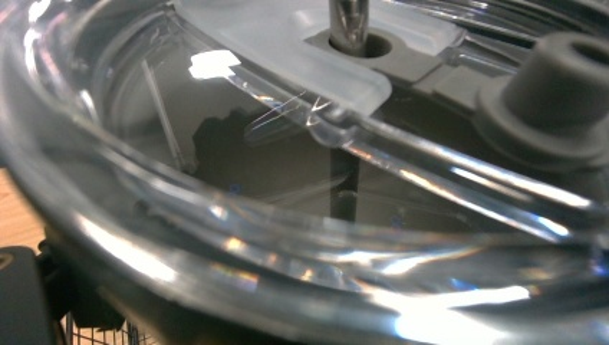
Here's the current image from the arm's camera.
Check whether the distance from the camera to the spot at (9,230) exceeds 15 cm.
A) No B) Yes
B
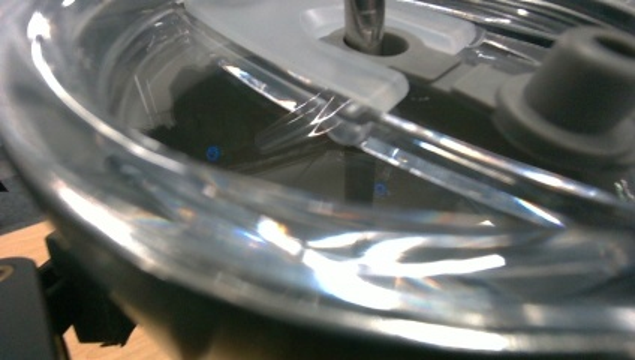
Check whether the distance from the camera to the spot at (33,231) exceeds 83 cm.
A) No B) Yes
A
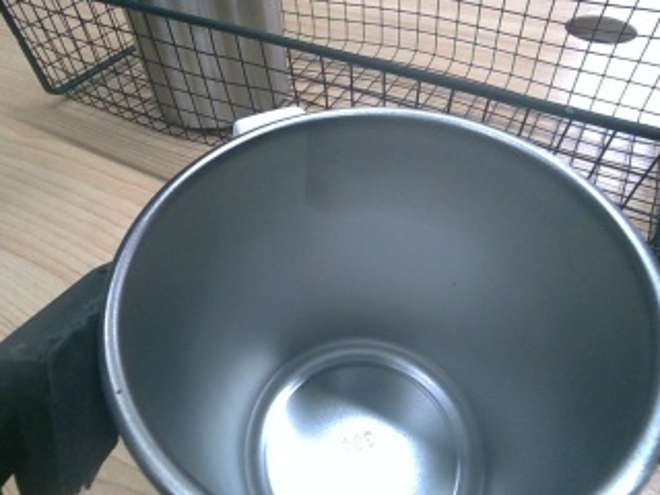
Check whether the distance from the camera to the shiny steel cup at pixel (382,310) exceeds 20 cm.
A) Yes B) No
B
